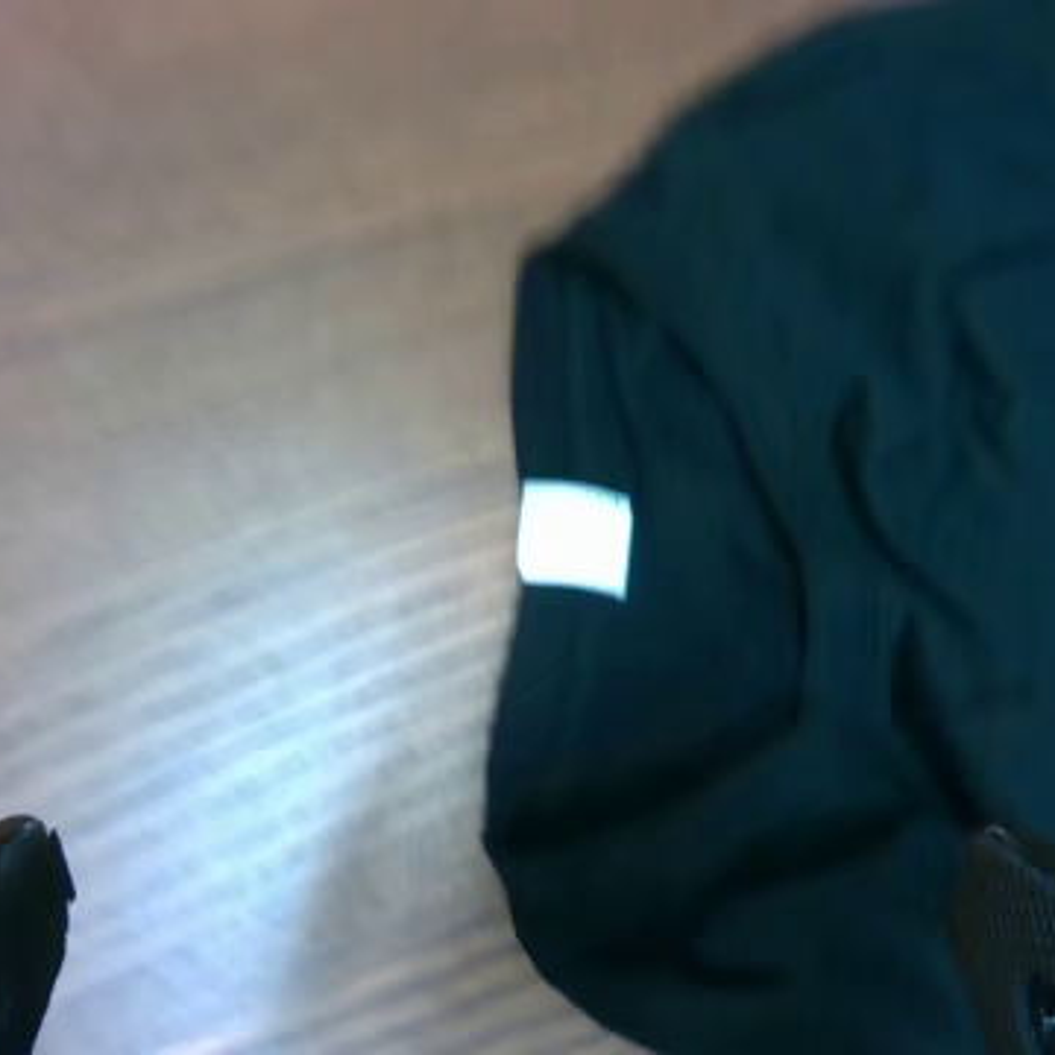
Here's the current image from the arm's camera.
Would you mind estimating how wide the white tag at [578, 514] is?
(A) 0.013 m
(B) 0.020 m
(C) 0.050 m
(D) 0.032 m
D
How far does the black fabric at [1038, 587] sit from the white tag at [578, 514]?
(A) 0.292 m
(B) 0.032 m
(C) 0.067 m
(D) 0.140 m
D
